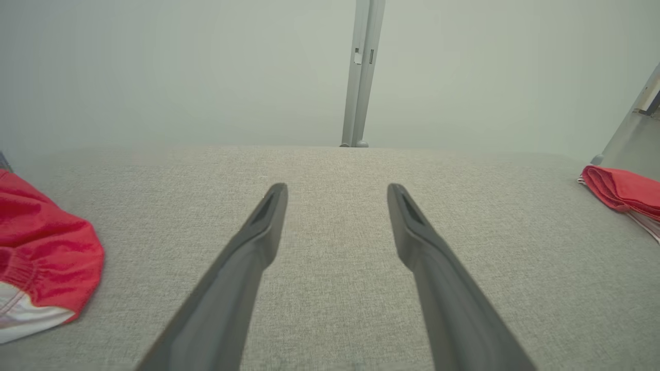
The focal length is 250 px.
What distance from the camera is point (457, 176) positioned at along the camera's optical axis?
378 mm

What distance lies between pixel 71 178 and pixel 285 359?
0.36 m

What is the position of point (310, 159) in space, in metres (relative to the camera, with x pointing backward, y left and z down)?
(-0.395, 0.030, -0.028)

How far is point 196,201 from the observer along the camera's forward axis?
28.2 centimetres

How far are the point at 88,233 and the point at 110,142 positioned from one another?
2.093ft

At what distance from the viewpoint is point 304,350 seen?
0.17 m

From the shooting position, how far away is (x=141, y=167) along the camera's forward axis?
337 millimetres

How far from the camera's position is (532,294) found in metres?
0.22

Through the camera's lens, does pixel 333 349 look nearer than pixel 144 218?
Yes

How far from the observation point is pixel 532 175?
0.41 m

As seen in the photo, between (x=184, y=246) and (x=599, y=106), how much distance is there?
123.6cm

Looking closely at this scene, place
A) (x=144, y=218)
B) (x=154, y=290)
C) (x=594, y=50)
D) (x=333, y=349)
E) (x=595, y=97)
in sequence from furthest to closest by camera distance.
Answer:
(x=595, y=97) → (x=594, y=50) → (x=144, y=218) → (x=154, y=290) → (x=333, y=349)

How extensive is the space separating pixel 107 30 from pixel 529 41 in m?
1.08

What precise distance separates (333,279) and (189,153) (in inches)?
11.87

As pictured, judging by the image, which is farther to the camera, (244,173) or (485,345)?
(244,173)

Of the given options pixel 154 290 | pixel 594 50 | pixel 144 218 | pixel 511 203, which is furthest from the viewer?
pixel 594 50

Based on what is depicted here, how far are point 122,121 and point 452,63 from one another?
0.92m

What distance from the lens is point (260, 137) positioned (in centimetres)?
73.6

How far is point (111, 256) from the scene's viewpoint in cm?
21.3

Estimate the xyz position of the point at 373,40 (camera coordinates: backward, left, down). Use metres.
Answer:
(-0.644, -0.114, -0.352)

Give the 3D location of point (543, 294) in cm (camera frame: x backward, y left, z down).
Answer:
(-21.6, -19.1, 10.6)

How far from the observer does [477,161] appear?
45.1 cm

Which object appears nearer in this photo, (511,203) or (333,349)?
(333,349)
